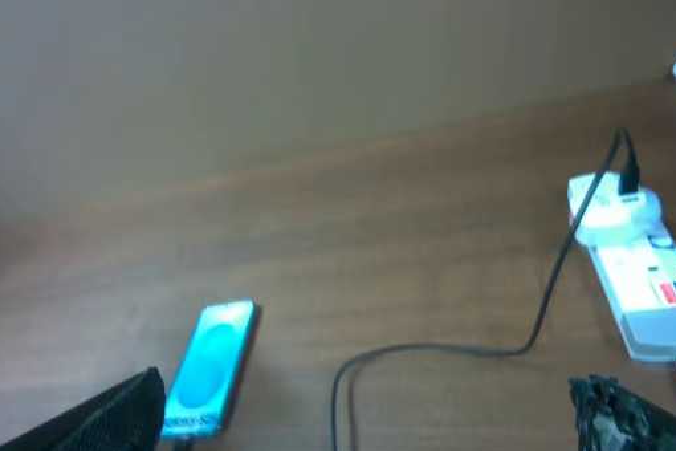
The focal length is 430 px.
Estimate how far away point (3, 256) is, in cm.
73.8
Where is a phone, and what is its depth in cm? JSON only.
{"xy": [200, 399], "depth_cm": 39.9}
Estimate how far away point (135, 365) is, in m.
0.465
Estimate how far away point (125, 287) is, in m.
0.576
